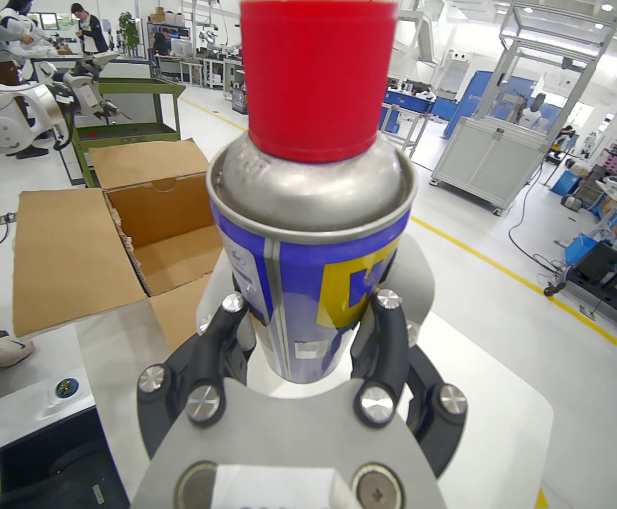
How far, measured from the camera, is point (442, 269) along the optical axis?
1617 millimetres

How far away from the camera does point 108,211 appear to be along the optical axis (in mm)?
378

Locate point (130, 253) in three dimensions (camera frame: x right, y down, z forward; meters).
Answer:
(-0.234, 0.009, 0.325)

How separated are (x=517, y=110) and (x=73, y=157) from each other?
13.819ft

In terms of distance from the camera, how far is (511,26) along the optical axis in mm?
2149

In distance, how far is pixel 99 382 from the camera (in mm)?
332

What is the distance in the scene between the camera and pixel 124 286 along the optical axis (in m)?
0.275

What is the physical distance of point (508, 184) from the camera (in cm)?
234.7

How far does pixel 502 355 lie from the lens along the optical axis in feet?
3.730

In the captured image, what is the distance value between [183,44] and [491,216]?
262.16 inches

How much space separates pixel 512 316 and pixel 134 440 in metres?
1.943

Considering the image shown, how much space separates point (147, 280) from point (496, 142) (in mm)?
3336

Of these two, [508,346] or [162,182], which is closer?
[162,182]

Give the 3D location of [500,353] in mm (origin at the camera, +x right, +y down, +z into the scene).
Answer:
(1109, 572, 1147)

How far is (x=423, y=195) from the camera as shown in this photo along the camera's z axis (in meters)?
2.614

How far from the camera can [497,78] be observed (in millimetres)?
2255

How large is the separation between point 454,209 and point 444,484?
2.765 metres

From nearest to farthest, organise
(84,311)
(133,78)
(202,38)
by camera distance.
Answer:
(84,311) < (133,78) < (202,38)

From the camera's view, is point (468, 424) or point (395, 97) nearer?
point (468, 424)

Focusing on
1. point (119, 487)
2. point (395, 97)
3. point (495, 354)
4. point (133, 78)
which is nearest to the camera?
point (119, 487)

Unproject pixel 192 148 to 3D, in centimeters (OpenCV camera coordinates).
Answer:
(-25.6, -24.2, 56.3)

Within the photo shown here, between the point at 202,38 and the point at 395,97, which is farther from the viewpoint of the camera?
the point at 202,38

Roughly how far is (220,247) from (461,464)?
0.609 meters
